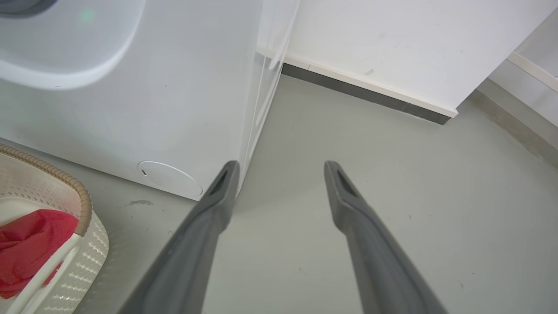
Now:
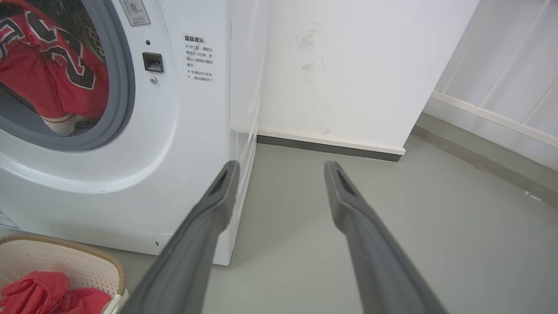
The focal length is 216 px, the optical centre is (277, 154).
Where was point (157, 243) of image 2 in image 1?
[143, 171]
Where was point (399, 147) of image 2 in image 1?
[451, 107]
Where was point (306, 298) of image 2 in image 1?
[316, 262]
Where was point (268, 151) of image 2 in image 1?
[292, 85]
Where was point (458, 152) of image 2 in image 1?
[512, 128]
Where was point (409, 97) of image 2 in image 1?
[491, 43]
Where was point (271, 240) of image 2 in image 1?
[284, 190]
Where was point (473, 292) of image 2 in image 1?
[504, 288]
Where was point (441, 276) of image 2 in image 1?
[473, 264]
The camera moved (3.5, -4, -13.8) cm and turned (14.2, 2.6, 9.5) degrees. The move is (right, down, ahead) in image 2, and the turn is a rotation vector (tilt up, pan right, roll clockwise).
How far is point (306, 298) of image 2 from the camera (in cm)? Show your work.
In image 1: (316, 262)
Lens distortion: small
With the camera's turn undone = (316, 262) rotated by (-14.2, -2.6, -9.5) degrees = (337, 329)
Parallax in x = 337 - 306 = 31 px
Pixels from centre = 337 - 277 = 60 px
Depth = (focal length * move right - pixels from centre * move ahead) / parallax = (216 * 3.5 - 60 * (-13.8)) / 31 = (756 - (-828)) / 31 = 1584 / 31 = 51.1 cm
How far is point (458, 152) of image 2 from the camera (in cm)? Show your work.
In image 1: (512, 128)
Lens distortion: too large to triangulate
Depth by eye ≈ 113.7 cm
